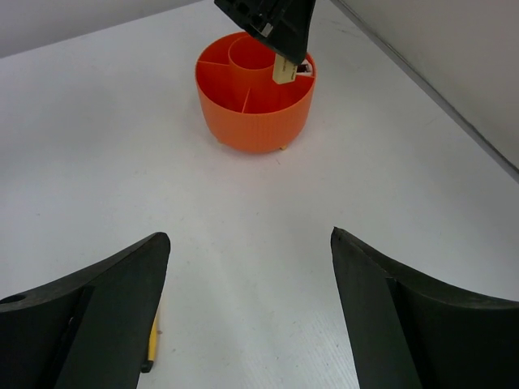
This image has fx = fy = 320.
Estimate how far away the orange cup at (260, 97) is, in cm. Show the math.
Real size ≈ 14.5 cm
Edges: (195, 74), (307, 114)
Size in the image = √((307 - 195)² + (114 - 74)²) = 119 px
Distance from the camera = focal length × real size / size in the image = 320 × 14.5 / 119 = 39.0 cm
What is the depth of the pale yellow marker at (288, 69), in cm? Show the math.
Real size ≈ 2.3 cm
Edges: (274, 68), (296, 71)
Size in the image = √((296 - 274)² + (71 - 68)²) = 22 px
Distance from the camera = focal length × real size / size in the image = 320 × 2.3 / 22 = 33.5 cm
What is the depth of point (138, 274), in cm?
11.3
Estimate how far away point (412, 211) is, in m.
0.41
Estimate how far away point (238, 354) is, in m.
0.33
